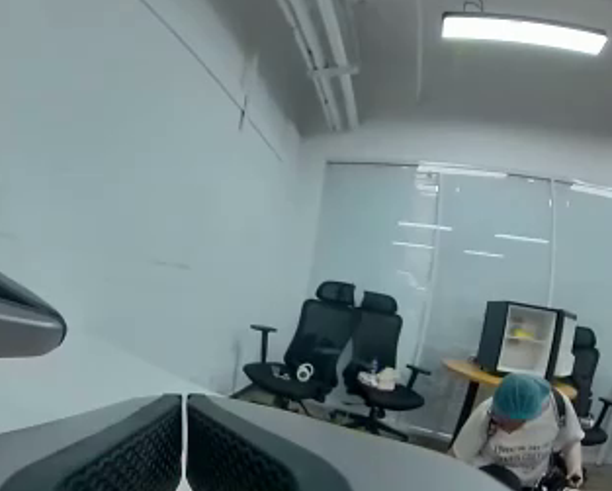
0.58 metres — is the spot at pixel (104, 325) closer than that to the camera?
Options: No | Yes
No

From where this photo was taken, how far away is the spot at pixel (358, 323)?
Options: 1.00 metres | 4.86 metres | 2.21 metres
2.21 metres

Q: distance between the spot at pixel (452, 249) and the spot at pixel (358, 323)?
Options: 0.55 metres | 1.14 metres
1.14 metres

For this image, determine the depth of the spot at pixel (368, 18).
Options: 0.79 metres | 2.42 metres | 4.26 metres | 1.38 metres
2.42 metres

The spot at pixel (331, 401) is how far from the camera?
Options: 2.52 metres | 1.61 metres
2.52 metres

